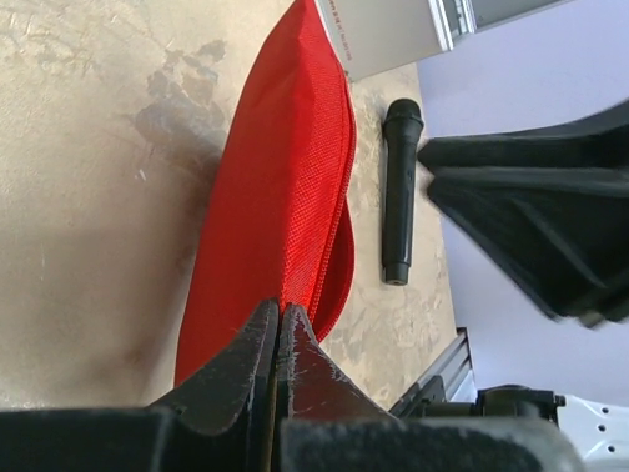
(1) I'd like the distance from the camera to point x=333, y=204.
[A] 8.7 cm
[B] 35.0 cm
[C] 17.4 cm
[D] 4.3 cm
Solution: C
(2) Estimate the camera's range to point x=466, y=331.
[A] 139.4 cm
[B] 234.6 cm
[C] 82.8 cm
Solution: C
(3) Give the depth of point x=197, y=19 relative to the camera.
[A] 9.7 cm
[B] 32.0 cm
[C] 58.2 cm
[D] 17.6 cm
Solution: B
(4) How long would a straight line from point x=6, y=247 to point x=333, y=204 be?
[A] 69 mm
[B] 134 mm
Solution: B
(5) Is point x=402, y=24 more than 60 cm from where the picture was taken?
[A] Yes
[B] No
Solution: B
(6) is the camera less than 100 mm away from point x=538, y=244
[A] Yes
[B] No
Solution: B
